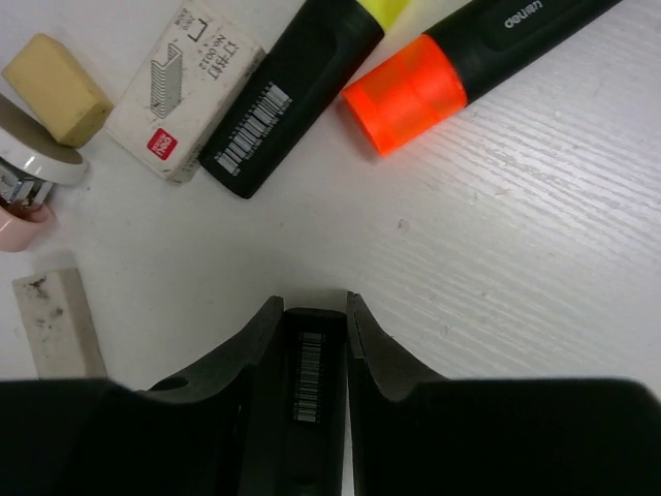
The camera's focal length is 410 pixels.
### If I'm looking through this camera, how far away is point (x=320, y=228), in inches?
5.9

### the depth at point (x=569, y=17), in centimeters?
12.3

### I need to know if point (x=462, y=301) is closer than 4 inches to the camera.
no

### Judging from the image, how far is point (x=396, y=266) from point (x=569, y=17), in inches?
3.7

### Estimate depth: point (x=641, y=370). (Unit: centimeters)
14.5

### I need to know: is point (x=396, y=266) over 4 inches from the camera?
yes

